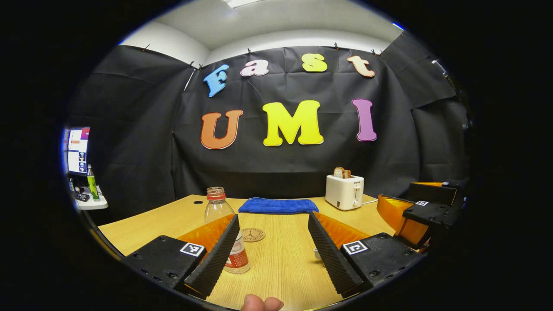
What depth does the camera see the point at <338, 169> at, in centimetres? Approximately 58.1 centimetres.
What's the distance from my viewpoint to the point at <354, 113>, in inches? I'd estimate 26.9 inches.
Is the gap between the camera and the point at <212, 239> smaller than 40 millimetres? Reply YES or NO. NO.
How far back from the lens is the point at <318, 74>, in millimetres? Its depth is about 733 millimetres.
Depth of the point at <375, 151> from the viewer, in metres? That's 0.671 metres.
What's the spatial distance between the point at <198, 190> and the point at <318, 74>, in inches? My estimate is 46.1 inches.
